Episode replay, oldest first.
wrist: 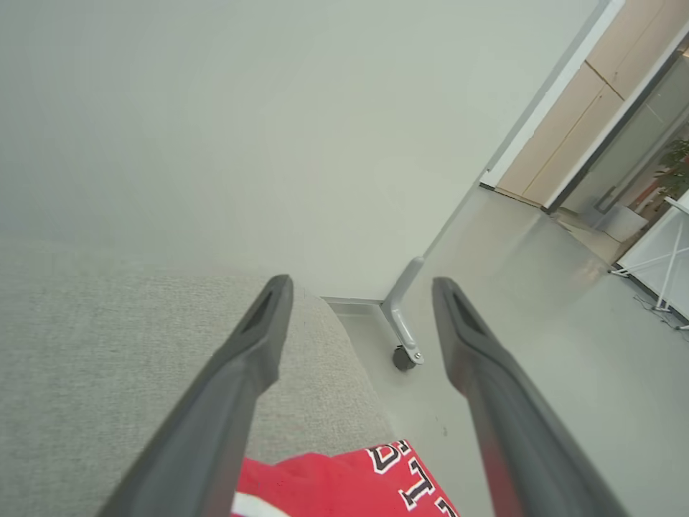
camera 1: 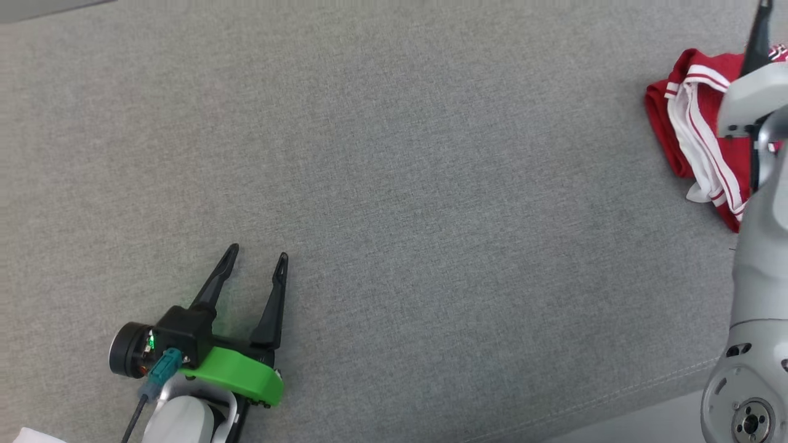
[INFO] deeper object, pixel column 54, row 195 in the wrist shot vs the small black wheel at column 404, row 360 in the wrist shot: the small black wheel at column 404, row 360 in the wrist shot
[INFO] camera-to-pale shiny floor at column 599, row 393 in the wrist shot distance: 1.469 meters
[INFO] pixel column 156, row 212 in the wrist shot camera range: 0.583 meters
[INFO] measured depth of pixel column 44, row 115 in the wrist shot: 0.443 meters
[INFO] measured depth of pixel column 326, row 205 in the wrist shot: 0.703 meters
